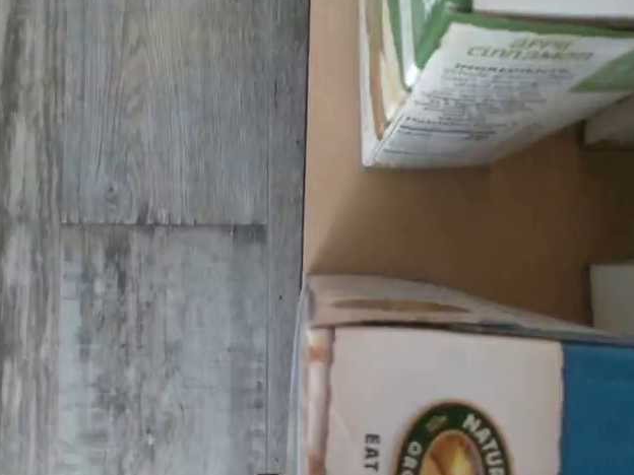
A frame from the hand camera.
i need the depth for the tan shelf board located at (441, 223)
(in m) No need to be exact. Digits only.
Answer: 0.31
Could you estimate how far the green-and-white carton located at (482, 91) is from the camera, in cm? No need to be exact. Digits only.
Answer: 16
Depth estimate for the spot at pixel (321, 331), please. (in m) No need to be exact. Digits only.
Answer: 0.11
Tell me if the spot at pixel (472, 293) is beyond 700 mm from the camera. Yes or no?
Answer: No.
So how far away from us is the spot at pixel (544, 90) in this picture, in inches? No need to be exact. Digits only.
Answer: 6
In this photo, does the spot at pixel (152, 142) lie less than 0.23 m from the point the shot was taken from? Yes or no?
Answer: No.
